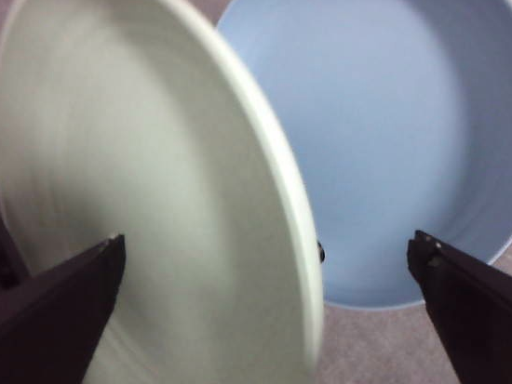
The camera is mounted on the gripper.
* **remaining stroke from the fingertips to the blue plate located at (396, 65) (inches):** 4.6
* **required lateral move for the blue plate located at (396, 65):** right
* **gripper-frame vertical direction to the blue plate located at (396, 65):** up
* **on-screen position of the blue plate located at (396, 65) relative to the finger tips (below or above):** above
